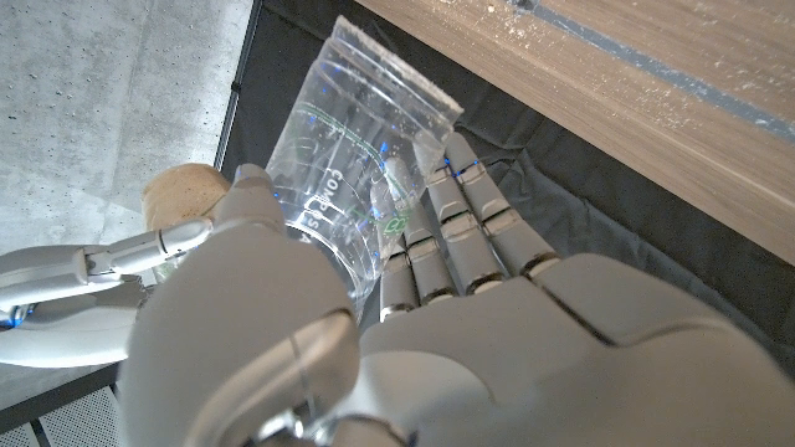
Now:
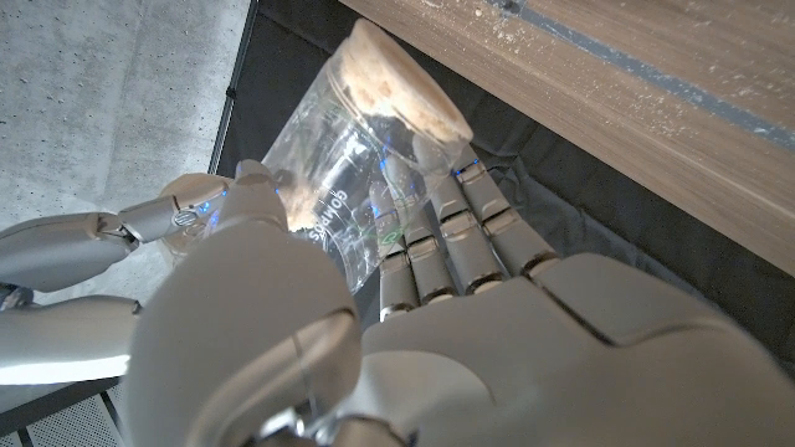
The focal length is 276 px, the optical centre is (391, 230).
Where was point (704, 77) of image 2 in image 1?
[710, 72]
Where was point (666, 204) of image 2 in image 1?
[668, 194]
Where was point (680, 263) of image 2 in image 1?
[680, 252]
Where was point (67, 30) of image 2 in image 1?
[75, 25]
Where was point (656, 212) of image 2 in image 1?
[658, 203]
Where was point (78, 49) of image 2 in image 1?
[86, 44]
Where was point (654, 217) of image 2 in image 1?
[656, 207]
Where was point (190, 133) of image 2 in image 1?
[195, 128]
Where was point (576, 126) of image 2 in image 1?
[582, 118]
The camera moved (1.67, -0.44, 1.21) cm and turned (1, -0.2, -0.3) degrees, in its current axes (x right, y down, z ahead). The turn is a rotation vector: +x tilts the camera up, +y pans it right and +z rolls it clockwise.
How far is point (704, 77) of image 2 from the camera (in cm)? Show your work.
Match in image 1: (710, 72)
Lens distortion: small, but non-square pixels can throw off triangulation
Estimated depth ≈ 15.8 cm
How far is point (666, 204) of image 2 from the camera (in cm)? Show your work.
Match in image 1: (668, 194)
Lens distortion: small
Without the rotation = (668, 194) rotated by (-1, 0.2, 0.3) degrees = (670, 200)
Shift in x = 670 − 666 = 4 px, too small to triangulate
Estimated depth ≈ 38.5 cm
